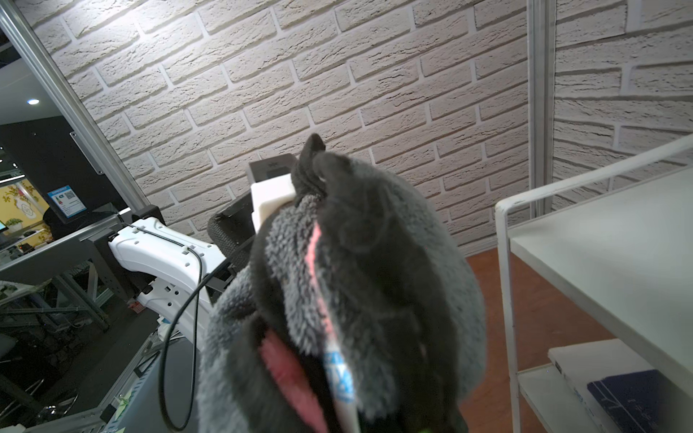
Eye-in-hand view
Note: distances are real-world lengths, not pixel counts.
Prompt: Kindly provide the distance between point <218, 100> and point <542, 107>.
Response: 0.761m

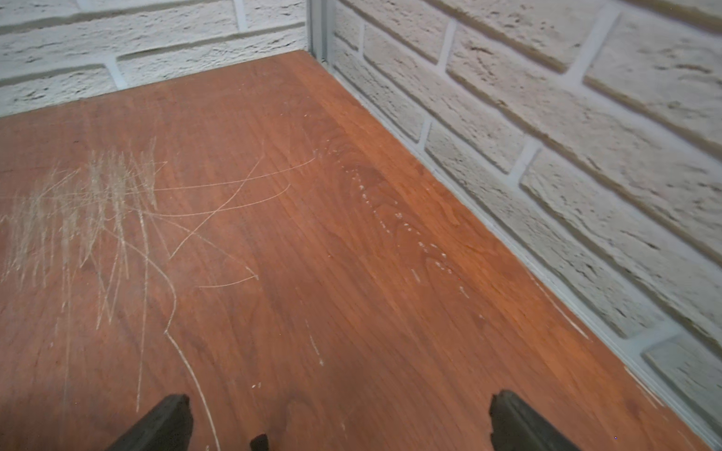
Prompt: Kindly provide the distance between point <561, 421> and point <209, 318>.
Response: 0.229m

